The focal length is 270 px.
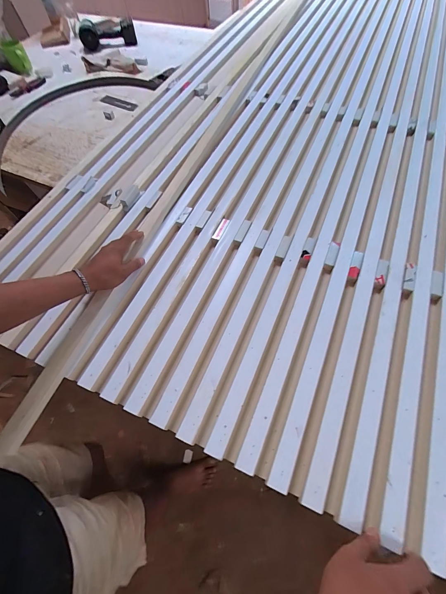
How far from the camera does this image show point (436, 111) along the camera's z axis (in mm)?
833

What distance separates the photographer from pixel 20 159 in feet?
3.260

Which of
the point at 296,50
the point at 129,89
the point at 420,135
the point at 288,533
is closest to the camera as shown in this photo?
the point at 420,135

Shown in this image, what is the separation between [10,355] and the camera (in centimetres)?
155.3

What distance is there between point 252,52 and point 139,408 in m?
1.456

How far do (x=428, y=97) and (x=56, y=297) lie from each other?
1257 millimetres

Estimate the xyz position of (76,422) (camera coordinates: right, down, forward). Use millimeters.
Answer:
(-740, 636, 1359)

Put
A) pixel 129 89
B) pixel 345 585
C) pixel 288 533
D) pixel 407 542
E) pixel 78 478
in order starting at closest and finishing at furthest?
pixel 345 585 < pixel 407 542 < pixel 78 478 < pixel 288 533 < pixel 129 89

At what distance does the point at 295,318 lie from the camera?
1.697ft

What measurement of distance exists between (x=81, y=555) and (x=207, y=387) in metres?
0.305

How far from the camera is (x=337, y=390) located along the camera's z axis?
452mm

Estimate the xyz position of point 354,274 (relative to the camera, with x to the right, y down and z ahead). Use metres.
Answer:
(0.274, -0.048, 0.558)

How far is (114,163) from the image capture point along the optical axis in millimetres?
860

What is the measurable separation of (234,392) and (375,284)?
0.353 m

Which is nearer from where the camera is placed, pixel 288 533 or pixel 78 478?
pixel 78 478

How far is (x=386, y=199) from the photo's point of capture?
66.4 centimetres

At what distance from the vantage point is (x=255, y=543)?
105.2 centimetres

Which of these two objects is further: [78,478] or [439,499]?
[78,478]

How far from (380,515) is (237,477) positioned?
3.068ft

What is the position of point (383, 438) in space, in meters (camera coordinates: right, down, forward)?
(0.248, 0.218, 0.415)

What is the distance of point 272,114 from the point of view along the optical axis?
88.7cm

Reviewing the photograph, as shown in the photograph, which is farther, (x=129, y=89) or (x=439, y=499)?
(x=129, y=89)

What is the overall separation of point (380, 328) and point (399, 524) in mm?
288
